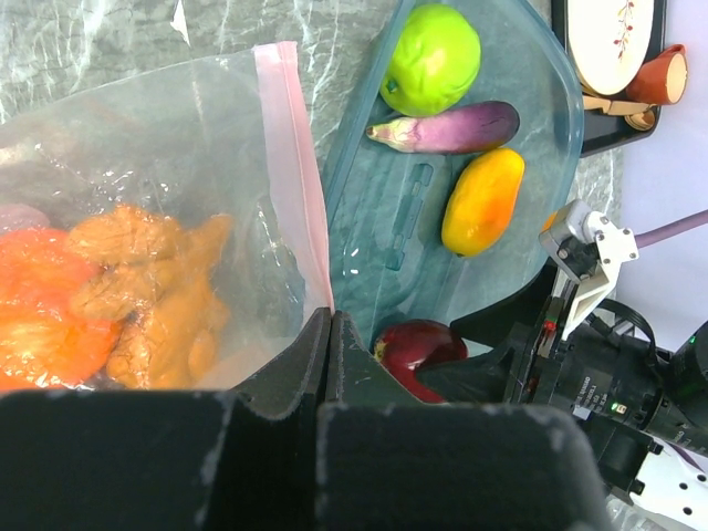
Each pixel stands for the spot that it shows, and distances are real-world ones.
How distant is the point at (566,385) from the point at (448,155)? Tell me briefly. approx 24.6 cm
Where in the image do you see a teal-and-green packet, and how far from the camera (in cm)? I don't see a teal-and-green packet.
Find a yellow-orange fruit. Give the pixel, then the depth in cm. (483,201), 40.8 cm
